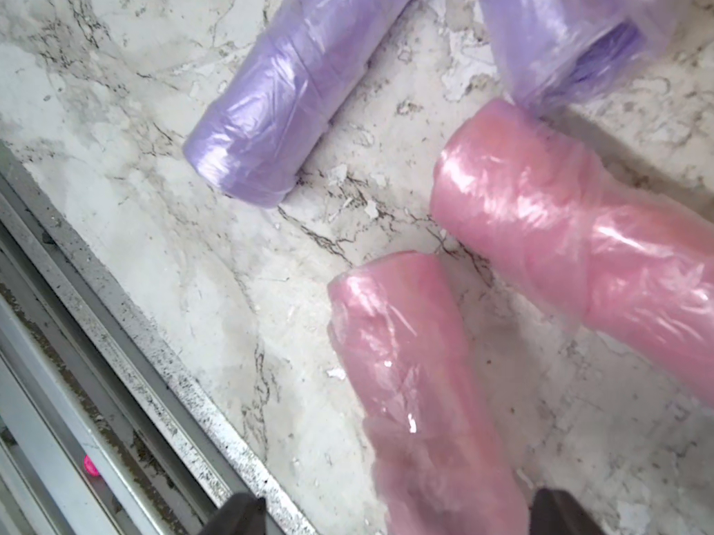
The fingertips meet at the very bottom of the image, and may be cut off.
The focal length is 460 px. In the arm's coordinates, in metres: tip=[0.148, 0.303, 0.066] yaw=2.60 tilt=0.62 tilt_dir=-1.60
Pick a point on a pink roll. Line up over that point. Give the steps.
Pink roll: pixel (430, 406)
Spot straight below the gripper: (421, 477)
Error right in the picture ≈ 0.003 m
Error up in the picture ≈ 0.017 m
Picture right, in the arm's axes = (cos(yaw), sin(yaw)) = (cos(2.60), sin(2.60)) = (-0.857, 0.516)
Picture up, in the arm's axes = (-sin(yaw), cos(yaw)) = (-0.516, -0.857)
Move = error right × picture right + error up × picture up = 0.003 × (-0.857, 0.516) + 0.017 × (-0.516, -0.857) = (-0.011, -0.013) m
Goal = tip + move = (0.148, 0.303) + (-0.011, -0.013) = (0.137, 0.290) m
Distance to move = √((-0.011)² + (-0.013)²) = 0.017 m
Lined up already (within 0.02 m)? 0.017 < 0.02, so yes
